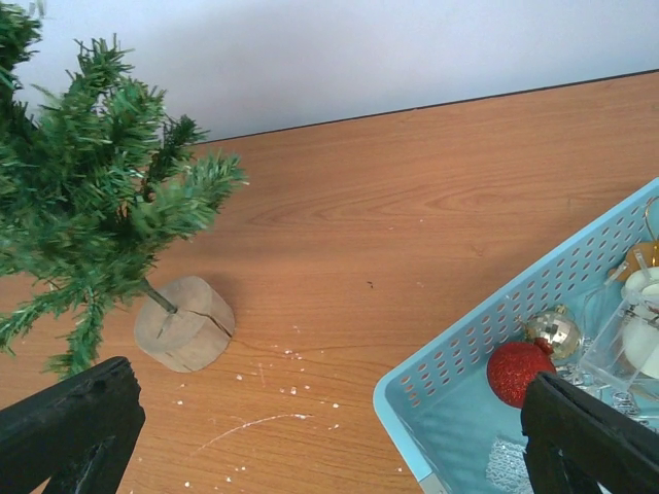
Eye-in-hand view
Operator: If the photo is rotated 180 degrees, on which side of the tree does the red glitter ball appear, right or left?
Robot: left
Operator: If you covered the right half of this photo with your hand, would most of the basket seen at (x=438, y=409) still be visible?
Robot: no
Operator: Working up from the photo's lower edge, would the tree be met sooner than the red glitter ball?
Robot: no
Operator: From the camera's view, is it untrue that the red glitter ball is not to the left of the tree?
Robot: no
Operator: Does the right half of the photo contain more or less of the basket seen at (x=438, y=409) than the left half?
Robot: more
